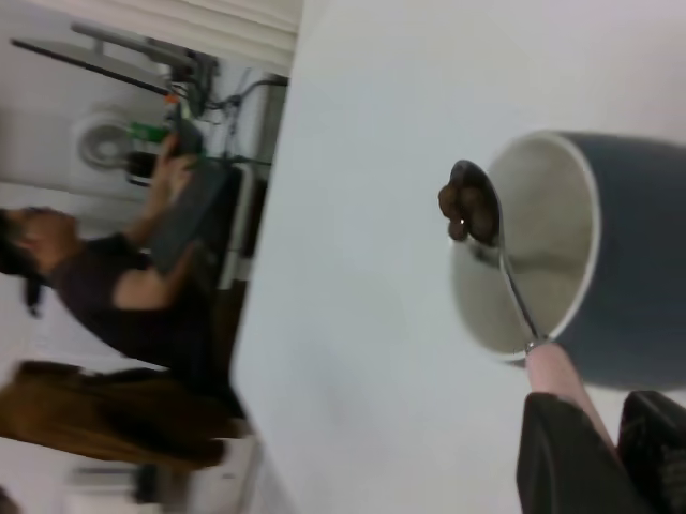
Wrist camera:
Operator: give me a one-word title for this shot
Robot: Scooping
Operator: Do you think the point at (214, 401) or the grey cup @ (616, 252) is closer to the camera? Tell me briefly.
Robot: The grey cup @ (616, 252), by the look of it.
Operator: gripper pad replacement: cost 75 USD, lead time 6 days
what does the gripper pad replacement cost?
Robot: 75 USD
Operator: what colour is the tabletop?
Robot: white
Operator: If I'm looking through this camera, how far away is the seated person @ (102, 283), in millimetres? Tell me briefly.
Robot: Looks like 1690 mm.
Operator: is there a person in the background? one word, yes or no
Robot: yes
